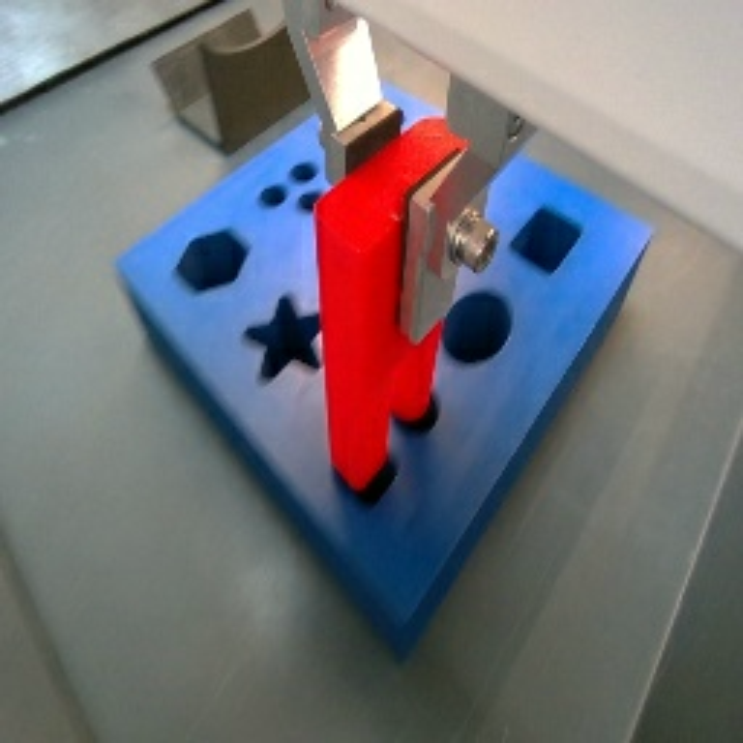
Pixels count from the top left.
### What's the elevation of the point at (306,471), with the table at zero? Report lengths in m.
0.049 metres

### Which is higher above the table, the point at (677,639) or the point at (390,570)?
the point at (390,570)

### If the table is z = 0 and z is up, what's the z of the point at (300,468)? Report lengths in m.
0.049 metres

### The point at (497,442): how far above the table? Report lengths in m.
0.049 metres

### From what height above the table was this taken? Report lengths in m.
0.222 metres

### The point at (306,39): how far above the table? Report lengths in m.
0.172 metres

